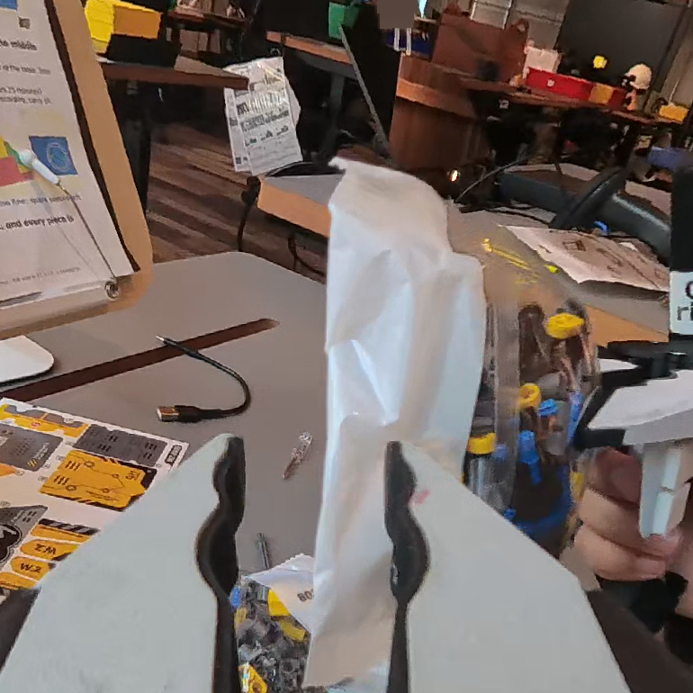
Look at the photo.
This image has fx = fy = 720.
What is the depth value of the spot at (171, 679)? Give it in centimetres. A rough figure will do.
7 centimetres from the camera.
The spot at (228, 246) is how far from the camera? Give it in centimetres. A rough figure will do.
The spot at (228, 246) sits about 329 centimetres away.
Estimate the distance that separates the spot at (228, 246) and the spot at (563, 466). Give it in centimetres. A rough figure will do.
roughly 315 centimetres
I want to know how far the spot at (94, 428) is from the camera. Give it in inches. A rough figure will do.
Somewhere near 19 inches.
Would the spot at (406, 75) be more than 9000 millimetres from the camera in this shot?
no
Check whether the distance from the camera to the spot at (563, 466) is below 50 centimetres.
yes
